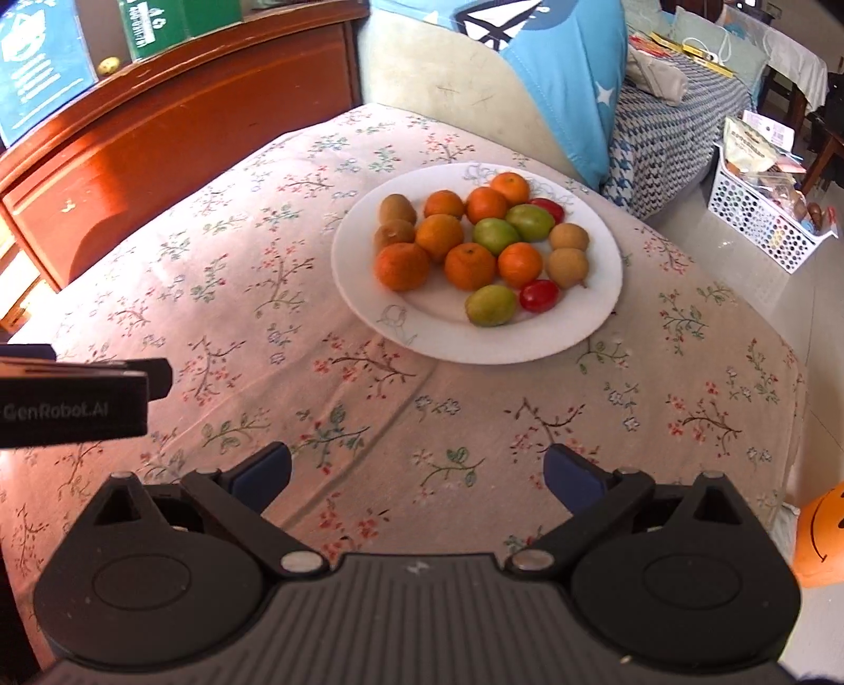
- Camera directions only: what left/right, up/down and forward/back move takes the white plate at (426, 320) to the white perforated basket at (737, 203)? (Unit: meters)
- right 0.895 m, up 0.403 m and forward 0.529 m
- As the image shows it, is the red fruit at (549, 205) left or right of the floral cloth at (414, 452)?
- right
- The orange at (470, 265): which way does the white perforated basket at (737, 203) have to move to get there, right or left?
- left
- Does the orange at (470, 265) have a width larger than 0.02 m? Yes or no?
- yes
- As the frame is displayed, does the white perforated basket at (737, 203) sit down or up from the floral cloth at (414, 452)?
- up
